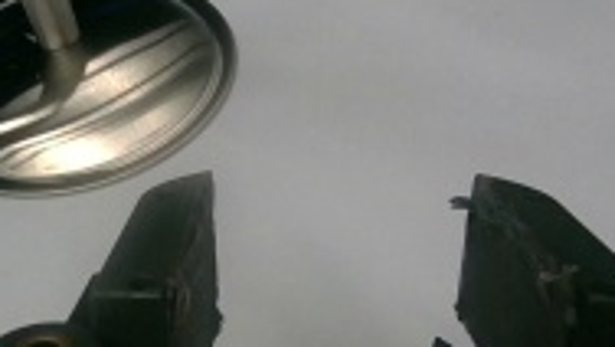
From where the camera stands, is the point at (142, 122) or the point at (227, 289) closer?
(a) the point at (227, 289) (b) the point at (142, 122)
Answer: a
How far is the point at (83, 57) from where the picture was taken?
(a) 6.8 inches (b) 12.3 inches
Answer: b
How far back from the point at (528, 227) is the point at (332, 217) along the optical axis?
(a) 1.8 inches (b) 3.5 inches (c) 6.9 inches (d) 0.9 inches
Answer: c
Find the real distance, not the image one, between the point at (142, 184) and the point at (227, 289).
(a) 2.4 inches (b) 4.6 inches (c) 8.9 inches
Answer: a
